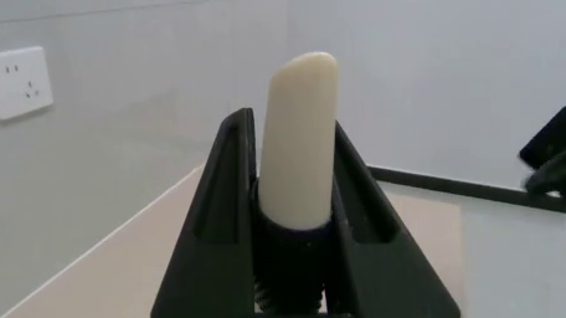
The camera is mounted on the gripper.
### Q: distance between the surface at 415,9 and the surface at 19,118 in centimeters?
124.9 centimetres.

### So how far away from us is the surface at 6,232 in this picture in centimeters?
47.2 centimetres.

### Let me know the depth of the surface at 180,112. Answer in centimeters.
77.3 centimetres.

### I'd like the distance from the camera to the surface at 19,118. Answer in centimeters.
44.7 centimetres.

### Give me the depth of the surface at 415,9. Answer in centimeters.
134.9 centimetres.

### Compute the norm of the vector from the surface at 556,21 to the surface at 6,232. Answer in centimeters.
156.7 centimetres.

### Can you tell how far the surface at 411,39 is from the camera in centimeters?
138.1 centimetres.

### checking depth order, the surface at 556,21 or the surface at 124,169 nearer the camera?
The surface at 124,169.

